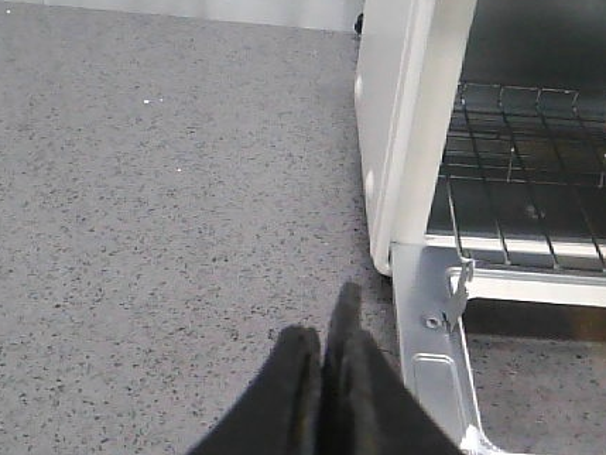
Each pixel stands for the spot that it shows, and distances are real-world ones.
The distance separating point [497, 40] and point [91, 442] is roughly 38.2 centimetres.
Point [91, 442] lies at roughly 31.1 centimetres from the camera.
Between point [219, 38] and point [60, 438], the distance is 44.2 centimetres.
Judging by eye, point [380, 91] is 37.8 centimetres from the camera.
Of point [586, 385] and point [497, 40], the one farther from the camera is point [497, 40].
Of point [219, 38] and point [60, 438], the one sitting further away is point [219, 38].
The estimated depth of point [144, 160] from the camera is 49.0 centimetres.
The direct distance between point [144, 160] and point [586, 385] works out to 31.8 centimetres.
